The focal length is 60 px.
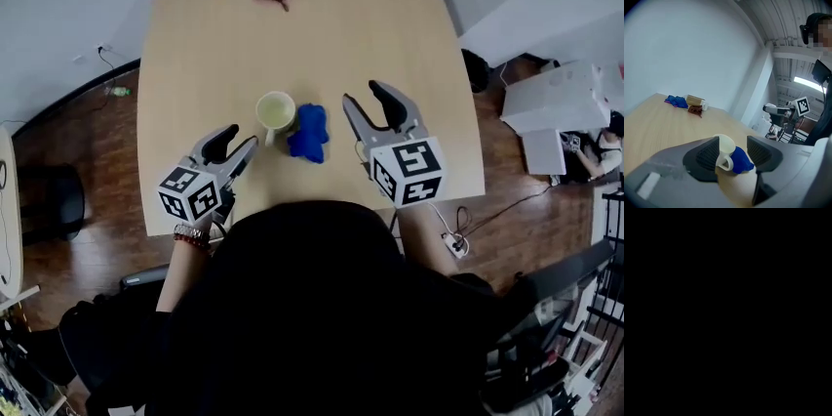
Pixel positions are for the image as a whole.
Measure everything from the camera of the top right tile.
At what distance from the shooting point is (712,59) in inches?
27.70

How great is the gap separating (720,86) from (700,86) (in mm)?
296

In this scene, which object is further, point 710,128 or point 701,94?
point 701,94

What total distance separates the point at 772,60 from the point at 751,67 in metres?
0.741

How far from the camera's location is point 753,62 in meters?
1.134

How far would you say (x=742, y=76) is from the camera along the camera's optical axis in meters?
1.096

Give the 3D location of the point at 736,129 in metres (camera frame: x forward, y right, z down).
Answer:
(0.529, 0.082, 0.232)

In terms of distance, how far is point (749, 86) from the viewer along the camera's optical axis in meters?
1.168

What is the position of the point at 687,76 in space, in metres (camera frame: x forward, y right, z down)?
(0.613, -0.478, -0.324)

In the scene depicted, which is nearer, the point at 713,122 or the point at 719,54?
the point at 713,122

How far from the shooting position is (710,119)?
0.511 meters

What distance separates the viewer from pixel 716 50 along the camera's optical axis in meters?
0.678

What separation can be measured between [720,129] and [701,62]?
787 mm

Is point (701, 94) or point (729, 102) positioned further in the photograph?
point (729, 102)

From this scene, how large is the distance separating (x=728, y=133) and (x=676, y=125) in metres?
0.331

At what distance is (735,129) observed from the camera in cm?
52.2

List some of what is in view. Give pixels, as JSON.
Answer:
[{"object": "mug", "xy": [723, 149]}]

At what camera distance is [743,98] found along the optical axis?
1194 mm
